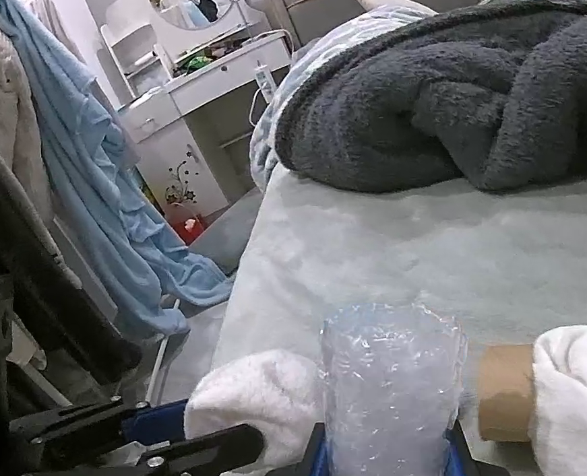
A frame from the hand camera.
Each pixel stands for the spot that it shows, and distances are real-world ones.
Point (195, 49) lies at a distance from point (215, 271) of about 104 cm.
Point (152, 70) and point (159, 371) differ in depth, and the closer of them is point (159, 371).
The range from the camera to point (60, 439) is 16 cm.
In this image, the depth of point (195, 49) is roughly 171 cm.
